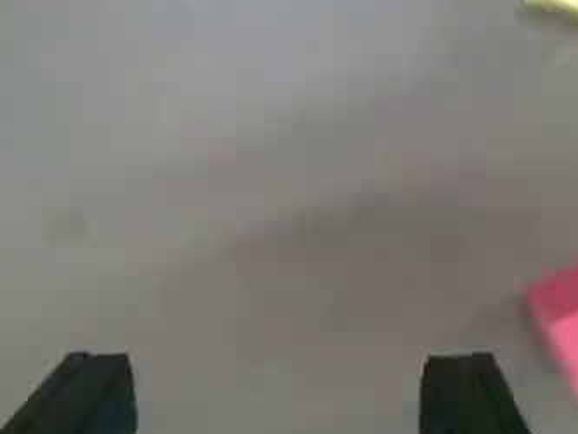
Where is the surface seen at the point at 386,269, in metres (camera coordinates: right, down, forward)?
(0.069, 0.037, 0.478)

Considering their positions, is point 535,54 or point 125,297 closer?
point 535,54

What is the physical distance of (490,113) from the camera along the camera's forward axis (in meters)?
0.444

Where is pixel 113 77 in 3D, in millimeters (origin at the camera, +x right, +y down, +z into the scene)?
(-116, -93, 446)

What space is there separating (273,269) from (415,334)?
11.4 cm

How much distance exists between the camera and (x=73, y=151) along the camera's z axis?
0.461 m

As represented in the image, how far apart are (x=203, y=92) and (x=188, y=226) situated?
94 mm

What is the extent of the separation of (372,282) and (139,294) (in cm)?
16.6

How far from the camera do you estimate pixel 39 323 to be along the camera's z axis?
49.9cm

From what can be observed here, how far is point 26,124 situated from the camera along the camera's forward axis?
1.499 ft

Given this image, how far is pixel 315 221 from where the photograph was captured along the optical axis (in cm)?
47.0

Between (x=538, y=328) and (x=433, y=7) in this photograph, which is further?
(x=538, y=328)

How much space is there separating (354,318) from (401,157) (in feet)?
0.402

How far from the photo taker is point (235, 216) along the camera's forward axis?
18.53 inches

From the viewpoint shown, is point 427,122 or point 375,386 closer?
point 427,122

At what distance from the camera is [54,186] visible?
0.469m

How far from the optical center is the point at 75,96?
0.451 m

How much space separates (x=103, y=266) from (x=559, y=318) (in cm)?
31.0

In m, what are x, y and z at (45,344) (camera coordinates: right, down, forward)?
(-0.175, 0.091, 0.504)

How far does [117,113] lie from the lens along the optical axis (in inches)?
17.83

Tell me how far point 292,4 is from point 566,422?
14.51 inches
